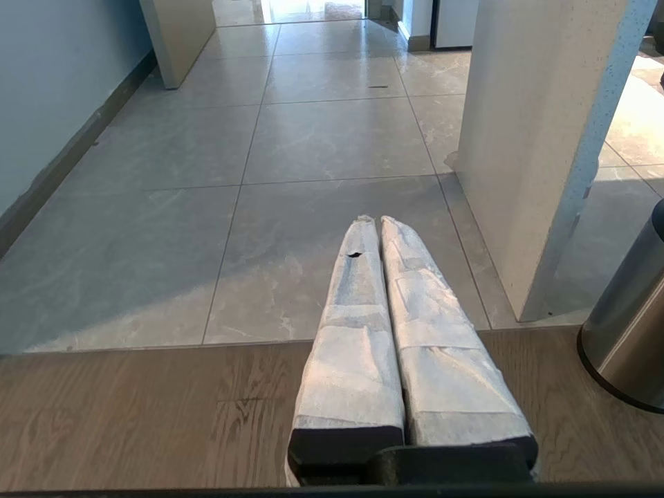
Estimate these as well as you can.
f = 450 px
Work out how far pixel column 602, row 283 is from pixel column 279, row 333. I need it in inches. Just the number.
29.9
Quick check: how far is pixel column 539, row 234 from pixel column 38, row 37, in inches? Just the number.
62.7
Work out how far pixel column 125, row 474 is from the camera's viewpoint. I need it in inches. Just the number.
29.9
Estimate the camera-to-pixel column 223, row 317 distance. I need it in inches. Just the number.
40.1
